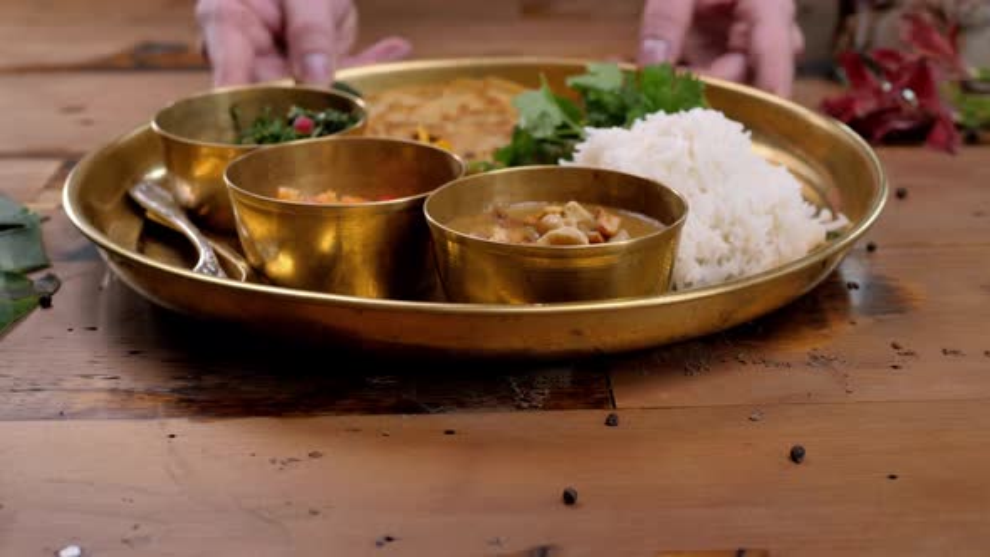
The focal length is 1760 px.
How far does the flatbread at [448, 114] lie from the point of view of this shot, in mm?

Approx. 871 mm.

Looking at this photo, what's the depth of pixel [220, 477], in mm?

Approx. 575 mm.

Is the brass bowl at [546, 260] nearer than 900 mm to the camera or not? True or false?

True.

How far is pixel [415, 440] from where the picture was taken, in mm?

Approx. 593 mm.

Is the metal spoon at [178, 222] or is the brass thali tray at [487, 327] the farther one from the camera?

The metal spoon.

